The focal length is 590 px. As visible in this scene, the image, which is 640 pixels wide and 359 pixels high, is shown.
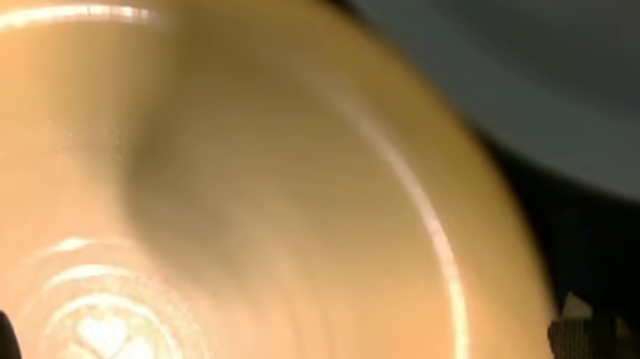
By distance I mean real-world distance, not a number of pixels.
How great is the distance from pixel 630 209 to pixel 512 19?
0.05m

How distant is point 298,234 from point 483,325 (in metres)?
0.04

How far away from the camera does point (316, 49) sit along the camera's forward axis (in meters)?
0.11

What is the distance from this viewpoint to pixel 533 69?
0.394 ft

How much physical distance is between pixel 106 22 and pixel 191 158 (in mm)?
33

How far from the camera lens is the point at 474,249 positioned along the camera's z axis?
0.12 metres

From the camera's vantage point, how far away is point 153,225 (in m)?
0.13

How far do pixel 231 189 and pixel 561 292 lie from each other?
0.07m

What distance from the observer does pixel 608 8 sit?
11.7cm

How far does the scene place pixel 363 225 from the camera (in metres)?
0.13

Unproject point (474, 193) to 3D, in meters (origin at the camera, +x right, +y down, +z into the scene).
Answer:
(0.030, 0.002, 0.118)

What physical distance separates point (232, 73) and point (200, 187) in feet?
0.09

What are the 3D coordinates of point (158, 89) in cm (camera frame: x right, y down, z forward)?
(-3.3, -1.8, 11.7)

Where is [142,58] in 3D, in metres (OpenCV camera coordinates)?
(-0.035, -0.024, 0.113)

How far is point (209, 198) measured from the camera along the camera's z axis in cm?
12.6

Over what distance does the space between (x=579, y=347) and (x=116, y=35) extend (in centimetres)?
9.5

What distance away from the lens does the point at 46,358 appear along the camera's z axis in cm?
13.5

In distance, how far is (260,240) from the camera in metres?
0.13
